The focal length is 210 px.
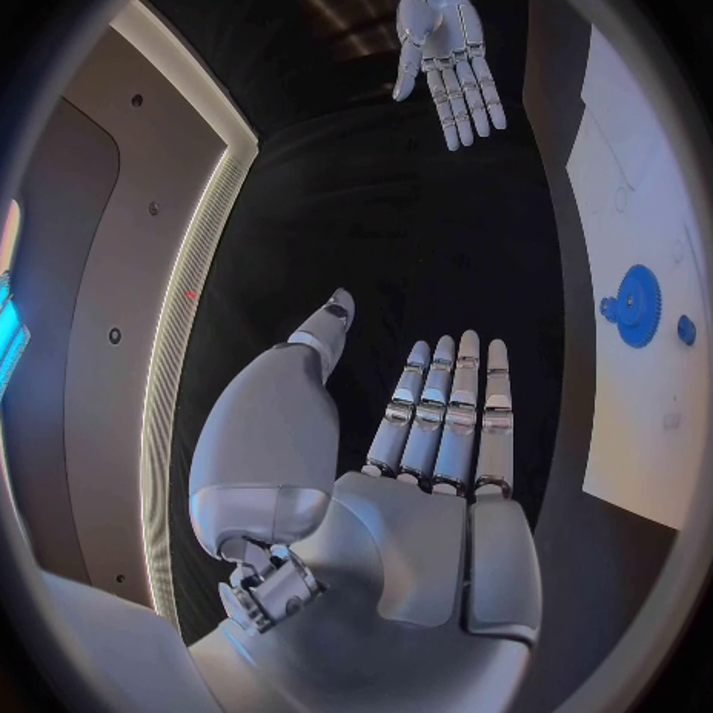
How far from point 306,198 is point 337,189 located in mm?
152

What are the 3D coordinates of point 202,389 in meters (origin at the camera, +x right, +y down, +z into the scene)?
(-0.747, 0.129, 0.849)

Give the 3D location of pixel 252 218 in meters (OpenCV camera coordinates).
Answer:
(-0.551, -0.586, 0.945)

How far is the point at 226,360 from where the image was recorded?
828 mm

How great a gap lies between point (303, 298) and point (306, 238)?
0.220 m

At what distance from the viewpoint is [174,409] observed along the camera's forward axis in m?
0.887

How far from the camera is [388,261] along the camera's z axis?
66.6 cm

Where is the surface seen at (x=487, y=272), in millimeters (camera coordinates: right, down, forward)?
(407, -207, 556)

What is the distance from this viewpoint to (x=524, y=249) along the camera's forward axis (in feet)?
1.711

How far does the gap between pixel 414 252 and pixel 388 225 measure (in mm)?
138

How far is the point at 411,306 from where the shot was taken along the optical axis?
618 mm

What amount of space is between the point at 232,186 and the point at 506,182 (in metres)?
1.472

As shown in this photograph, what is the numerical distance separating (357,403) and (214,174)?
137.4cm

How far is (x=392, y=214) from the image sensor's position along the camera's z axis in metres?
0.694

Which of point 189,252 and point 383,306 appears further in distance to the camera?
point 189,252

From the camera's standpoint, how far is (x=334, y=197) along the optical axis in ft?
2.593

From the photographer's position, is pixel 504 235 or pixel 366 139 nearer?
pixel 504 235

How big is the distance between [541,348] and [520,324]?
0.085 metres

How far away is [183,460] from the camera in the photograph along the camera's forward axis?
0.825 m

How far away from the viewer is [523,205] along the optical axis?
0.539m

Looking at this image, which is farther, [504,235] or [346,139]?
[346,139]
